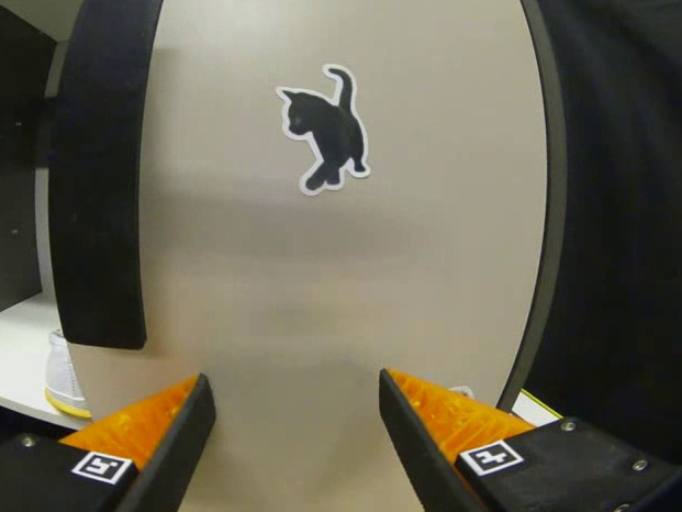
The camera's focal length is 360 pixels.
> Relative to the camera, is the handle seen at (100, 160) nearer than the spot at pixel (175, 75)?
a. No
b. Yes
b
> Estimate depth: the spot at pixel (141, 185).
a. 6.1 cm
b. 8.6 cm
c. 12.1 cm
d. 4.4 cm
c
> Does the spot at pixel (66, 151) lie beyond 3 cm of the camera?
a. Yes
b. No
a
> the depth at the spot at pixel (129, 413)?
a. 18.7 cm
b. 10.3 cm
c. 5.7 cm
b
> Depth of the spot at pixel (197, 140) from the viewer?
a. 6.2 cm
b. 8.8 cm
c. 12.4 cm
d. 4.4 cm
c
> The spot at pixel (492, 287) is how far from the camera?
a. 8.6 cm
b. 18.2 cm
b
